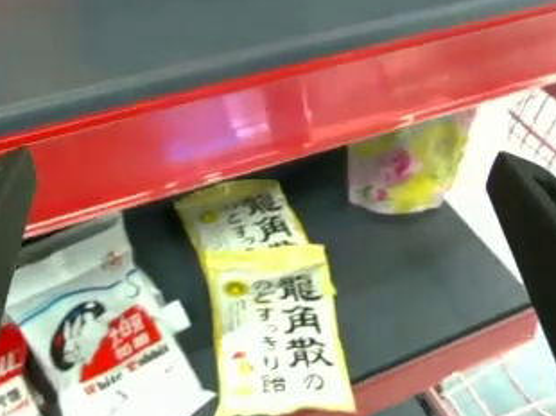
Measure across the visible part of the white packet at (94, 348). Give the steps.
Actual span: about 12.4 cm
Edges: (45, 374), (162, 313)
Apparent span = sqrt((162 - 45)^2 + (374 - 313)^2) = 132 px
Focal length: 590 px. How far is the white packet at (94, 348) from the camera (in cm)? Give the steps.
Depth = focal length * actual span / apparent span = 590 * 12.4 / 132 = 55.4 cm
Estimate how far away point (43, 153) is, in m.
0.23
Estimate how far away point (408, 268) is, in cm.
68.3
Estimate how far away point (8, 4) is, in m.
0.28
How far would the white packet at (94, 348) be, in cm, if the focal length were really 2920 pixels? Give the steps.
Depth = focal length * actual span / apparent span = 2920 * 12.4 / 132 = 274.3 cm
